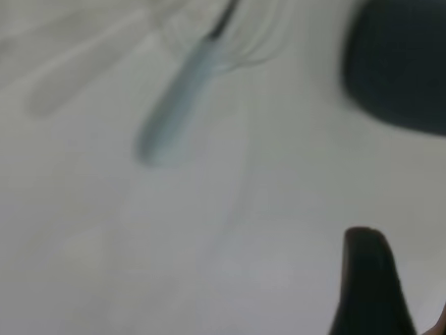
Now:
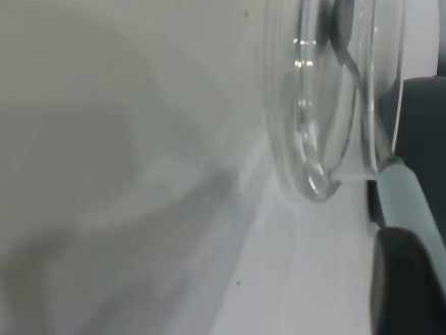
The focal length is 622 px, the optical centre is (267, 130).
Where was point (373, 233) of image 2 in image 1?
[352, 117]
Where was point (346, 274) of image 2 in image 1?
[299, 141]
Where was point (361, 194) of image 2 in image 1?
[329, 84]
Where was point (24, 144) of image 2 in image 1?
out of view
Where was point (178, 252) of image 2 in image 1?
[77, 91]
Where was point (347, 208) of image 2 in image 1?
[301, 91]
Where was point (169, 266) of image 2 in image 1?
[69, 97]
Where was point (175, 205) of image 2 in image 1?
[72, 65]
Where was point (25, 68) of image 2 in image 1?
out of view
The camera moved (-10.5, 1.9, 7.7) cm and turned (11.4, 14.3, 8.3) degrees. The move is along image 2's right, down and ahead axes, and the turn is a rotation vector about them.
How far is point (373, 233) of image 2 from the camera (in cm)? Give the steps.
Same point in image 1: (352, 117)
Lens distortion: small
Without the rotation = (352, 117) rotated by (-11.4, -14.3, -8.3) degrees = (202, 241)
Disparity in x = 202 − 373 = -171 px
Pixels from centre = 202 − 267 = -65 px
Depth = (focal length × move right − pixels from centre × move ahead) / disparity = (622 × (-10.5) − (-65) × 7.7) / (-171) = (-6531 − (-500.5)) / (-171) = -6030.5 / (-171) = 35.3 cm
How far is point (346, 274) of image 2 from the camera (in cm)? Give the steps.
Same point in image 1: (299, 141)
Lens distortion: small
Without the rotation = (299, 141) rotated by (-11.4, -14.3, -8.3) degrees = (152, 275)
Disparity in x = 152 − 346 = -194 px
Pixels from centre = 152 − 267 = -115 px
Depth = (focal length × move right − pixels from centre × move ahead) / disparity = (622 × (-10.5) − (-115) × 7.7) / (-194) = (-6531 − (-885.5)) / (-194) = -5645.5 / (-194) = 29.1 cm
